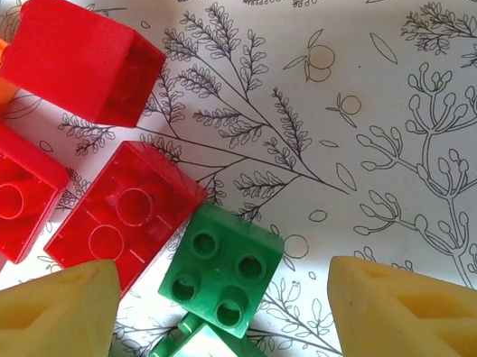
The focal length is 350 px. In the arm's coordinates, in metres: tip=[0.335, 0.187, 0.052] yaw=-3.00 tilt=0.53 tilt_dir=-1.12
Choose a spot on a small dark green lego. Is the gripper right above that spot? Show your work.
Small dark green lego: pixel (228, 258)
Spot straight below the gripper: (233, 255)
Gap right in the picture ~ -0.001 m
Gap up in the picture ~ -0.001 m
Picture right, in the arm's axes = (cos(yaw), sin(yaw)) = (cos(-3.00), sin(-3.00)) = (-0.990, -0.141)
Picture up, in the arm's axes = (-sin(yaw), cos(yaw)) = (0.141, -0.990)
Move = gap right * picture right + gap up * picture up = -0.001 * (-0.990, -0.141) + (-0.001) * (0.141, -0.990) = (0.001, 0.001) m
New position = tip + move = (0.335, 0.187) + (0.001, 0.001) = (0.336, 0.188) m
Distance to move = sqrt(0.001**2 + 0.001**2) = 0.001 m
Lined up (within 0.02 m)? 0.001 < 0.02, so yes
